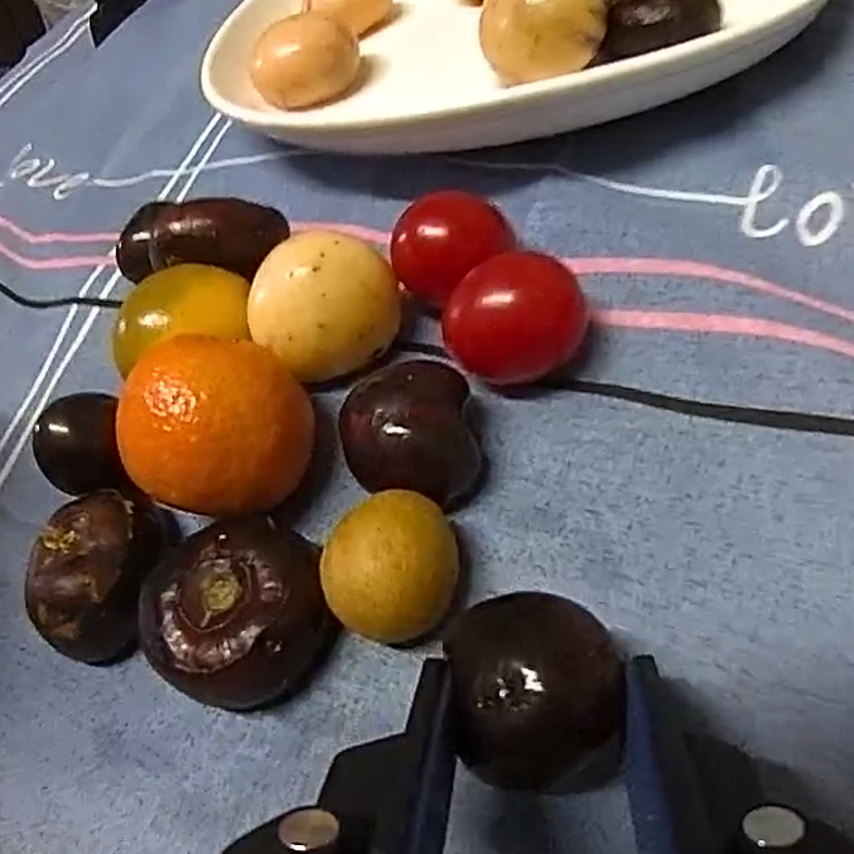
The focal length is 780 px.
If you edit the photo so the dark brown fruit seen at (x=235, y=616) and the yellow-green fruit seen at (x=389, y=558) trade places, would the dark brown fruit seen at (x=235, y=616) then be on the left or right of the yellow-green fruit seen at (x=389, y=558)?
right
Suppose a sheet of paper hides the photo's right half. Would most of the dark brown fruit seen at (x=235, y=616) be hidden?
no
